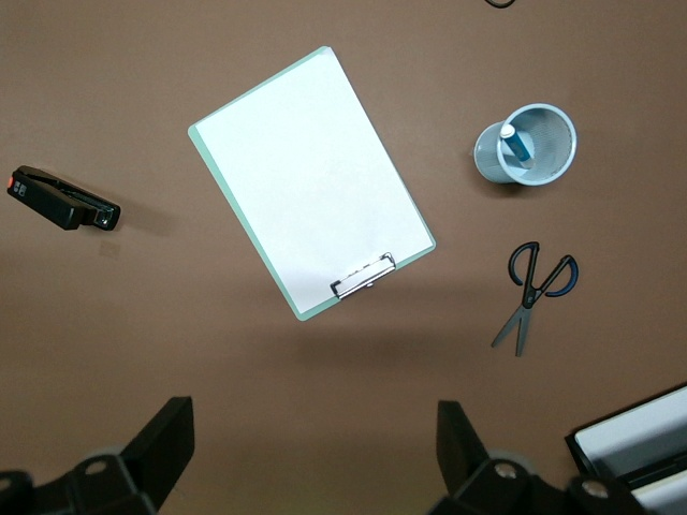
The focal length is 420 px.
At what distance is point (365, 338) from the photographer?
59.5cm

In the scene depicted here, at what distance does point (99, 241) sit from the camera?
0.59m

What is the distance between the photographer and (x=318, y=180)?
0.57 m

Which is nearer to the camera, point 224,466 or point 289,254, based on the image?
point 289,254

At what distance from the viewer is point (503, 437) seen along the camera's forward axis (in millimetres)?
608

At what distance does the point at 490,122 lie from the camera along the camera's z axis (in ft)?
1.82

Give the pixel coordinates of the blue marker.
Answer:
(513, 143)

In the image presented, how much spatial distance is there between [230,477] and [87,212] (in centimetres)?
43.3

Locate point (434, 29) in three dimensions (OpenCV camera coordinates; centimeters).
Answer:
(11.6, -30.2, 54.1)

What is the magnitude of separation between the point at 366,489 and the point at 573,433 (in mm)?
316

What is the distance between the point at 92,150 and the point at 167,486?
0.57m

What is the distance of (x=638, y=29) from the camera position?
53.5cm

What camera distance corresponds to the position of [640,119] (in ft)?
1.80

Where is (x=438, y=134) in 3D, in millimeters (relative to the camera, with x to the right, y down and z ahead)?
(124, -168, 557)

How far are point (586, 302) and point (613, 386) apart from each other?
0.13 meters

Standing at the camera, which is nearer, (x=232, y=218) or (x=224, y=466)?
(x=232, y=218)

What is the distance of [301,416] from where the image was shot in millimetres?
612

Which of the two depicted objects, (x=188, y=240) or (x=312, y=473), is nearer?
(x=188, y=240)
